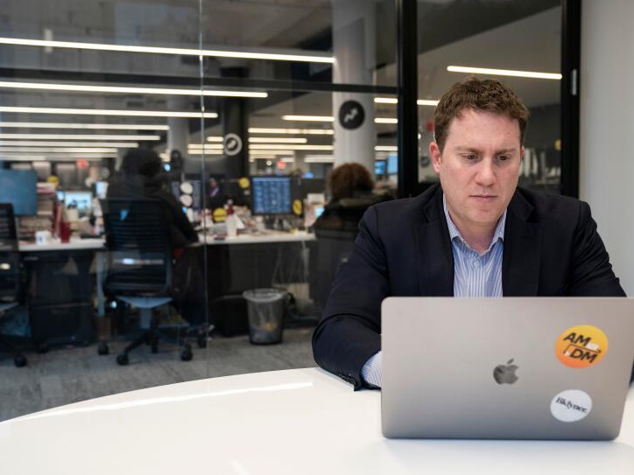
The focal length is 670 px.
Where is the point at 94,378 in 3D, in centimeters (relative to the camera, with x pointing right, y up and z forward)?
(-139, -88, 424)

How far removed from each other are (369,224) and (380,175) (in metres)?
2.65

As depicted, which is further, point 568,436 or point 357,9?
point 357,9

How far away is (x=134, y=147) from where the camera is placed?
4365 millimetres

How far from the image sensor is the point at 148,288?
450cm

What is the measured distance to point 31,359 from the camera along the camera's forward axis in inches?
164

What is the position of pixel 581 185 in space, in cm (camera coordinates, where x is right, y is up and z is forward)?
(181, 35, 457)

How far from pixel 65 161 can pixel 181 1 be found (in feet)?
4.13

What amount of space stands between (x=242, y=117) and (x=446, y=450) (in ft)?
11.6

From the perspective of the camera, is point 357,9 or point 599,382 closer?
point 599,382

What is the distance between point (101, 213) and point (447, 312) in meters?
3.68

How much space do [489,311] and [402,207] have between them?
914 mm

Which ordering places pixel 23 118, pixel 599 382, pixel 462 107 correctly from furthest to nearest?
pixel 23 118 > pixel 462 107 > pixel 599 382

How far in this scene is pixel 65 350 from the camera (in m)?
4.27

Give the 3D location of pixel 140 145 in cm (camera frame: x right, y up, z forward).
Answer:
(-114, 60, 438)

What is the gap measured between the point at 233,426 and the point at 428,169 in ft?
11.1

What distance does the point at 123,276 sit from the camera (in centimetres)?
444

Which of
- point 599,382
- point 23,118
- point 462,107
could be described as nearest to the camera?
point 599,382

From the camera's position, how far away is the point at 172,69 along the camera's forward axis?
4319 mm

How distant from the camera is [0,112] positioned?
12.9ft

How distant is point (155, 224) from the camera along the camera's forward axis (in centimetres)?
441

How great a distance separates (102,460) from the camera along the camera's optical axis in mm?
1099

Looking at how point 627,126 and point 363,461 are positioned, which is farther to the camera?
point 627,126
